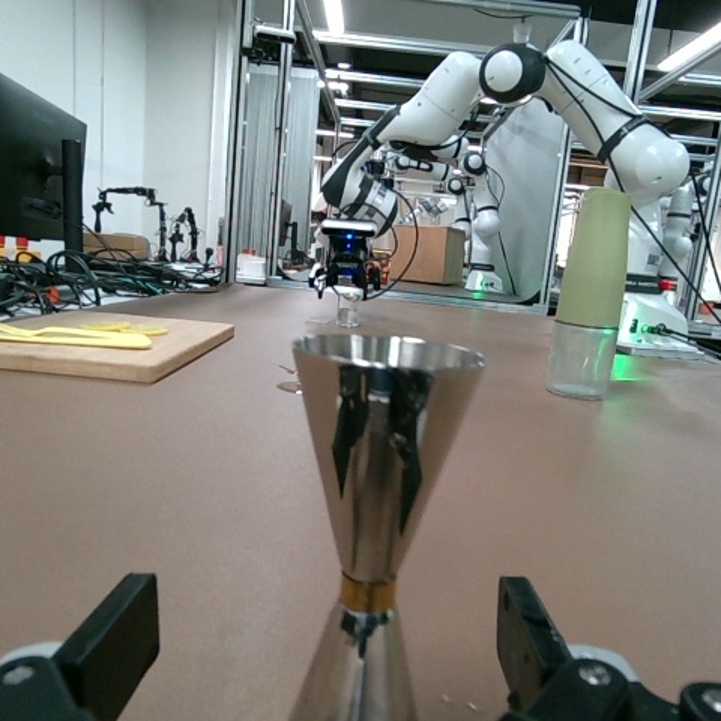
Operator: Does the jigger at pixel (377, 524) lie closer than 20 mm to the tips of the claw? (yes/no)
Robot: no
